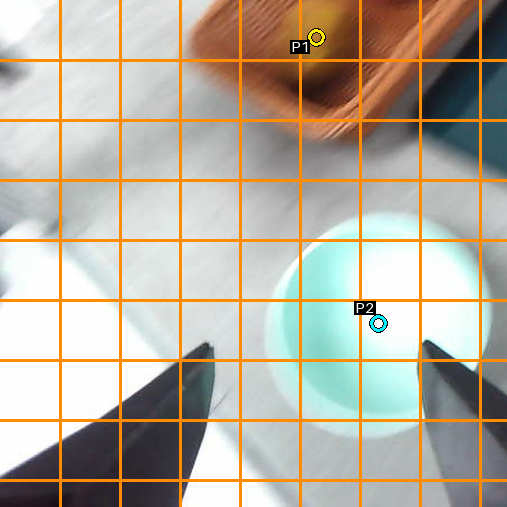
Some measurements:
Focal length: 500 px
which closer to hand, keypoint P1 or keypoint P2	keypoint P2
